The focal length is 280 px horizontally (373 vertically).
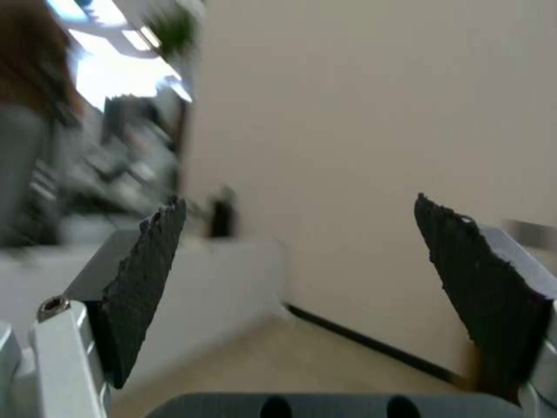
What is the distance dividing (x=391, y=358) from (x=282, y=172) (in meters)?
1.22

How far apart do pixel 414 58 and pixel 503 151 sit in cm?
63.2

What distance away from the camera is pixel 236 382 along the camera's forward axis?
1275 mm

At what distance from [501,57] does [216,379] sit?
1.91m

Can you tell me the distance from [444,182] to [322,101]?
897 millimetres

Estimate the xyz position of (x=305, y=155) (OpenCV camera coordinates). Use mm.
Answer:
(193, -303, 2108)

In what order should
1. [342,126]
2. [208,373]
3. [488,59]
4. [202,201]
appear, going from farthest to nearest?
1. [202,201]
2. [342,126]
3. [488,59]
4. [208,373]

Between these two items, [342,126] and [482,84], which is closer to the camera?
[482,84]

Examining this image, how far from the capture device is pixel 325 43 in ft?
6.63

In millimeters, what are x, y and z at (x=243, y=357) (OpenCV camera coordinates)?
(-189, 578, 1474)

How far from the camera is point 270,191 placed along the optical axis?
7.431 ft

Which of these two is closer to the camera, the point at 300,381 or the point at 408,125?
the point at 300,381

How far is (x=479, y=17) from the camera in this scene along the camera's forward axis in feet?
5.10

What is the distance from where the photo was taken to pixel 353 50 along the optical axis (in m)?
1.92

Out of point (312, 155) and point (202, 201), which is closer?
point (312, 155)

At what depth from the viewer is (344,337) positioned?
191.1 cm

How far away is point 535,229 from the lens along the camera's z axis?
56.40 inches

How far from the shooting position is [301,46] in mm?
2116

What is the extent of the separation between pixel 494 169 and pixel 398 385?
1013 millimetres

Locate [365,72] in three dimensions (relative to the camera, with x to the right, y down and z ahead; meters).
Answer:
(0.575, -0.690, 1.881)

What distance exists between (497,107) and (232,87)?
188.3 cm

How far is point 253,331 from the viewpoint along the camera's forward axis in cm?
165.2

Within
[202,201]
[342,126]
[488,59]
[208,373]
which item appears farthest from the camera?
[202,201]
